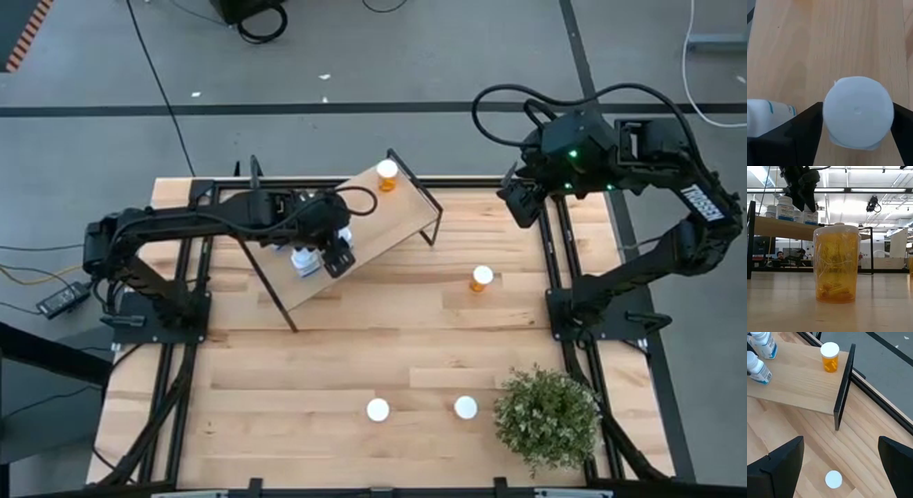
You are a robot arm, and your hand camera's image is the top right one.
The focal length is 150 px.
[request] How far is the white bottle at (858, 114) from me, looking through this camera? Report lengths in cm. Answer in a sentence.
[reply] Along the camera's viewing axis, the white bottle at (858, 114) is 8.0 cm out.
